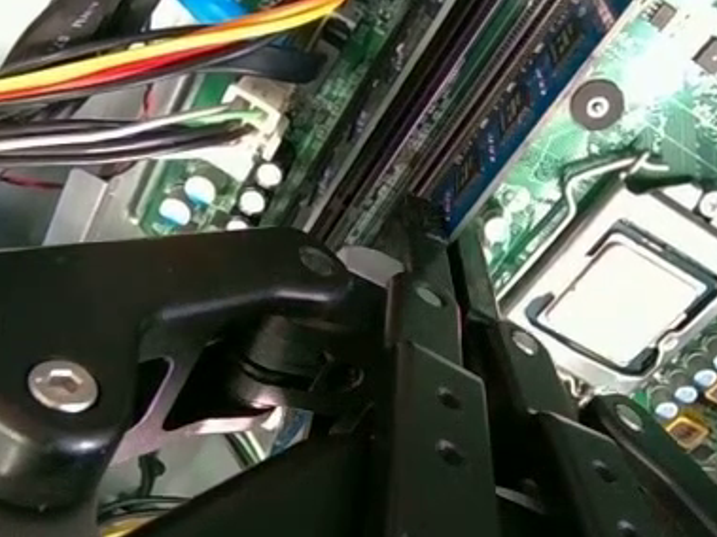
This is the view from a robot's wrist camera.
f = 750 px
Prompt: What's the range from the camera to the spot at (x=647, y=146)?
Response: About 175 mm

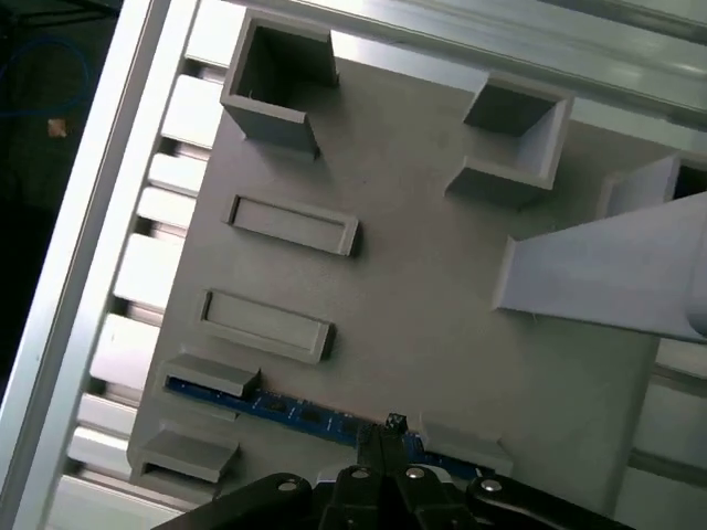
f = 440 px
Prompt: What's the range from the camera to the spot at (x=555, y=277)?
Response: About 138 mm

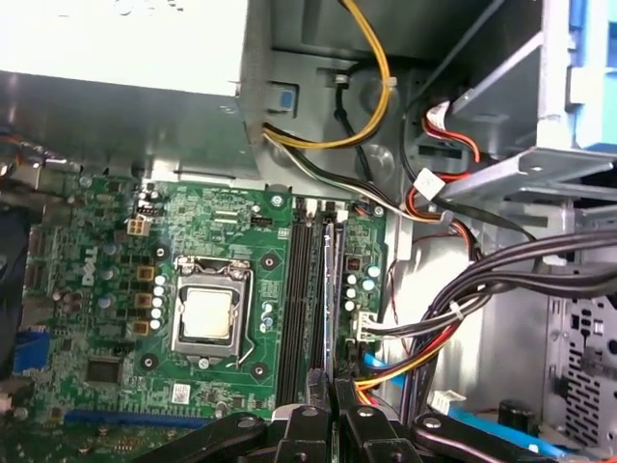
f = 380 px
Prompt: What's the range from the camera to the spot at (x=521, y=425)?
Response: About 253 mm

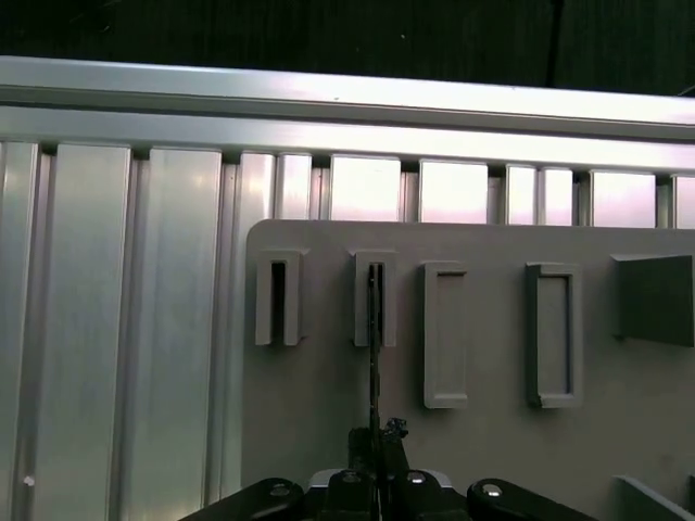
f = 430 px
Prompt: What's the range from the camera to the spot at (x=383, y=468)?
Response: About 134 mm

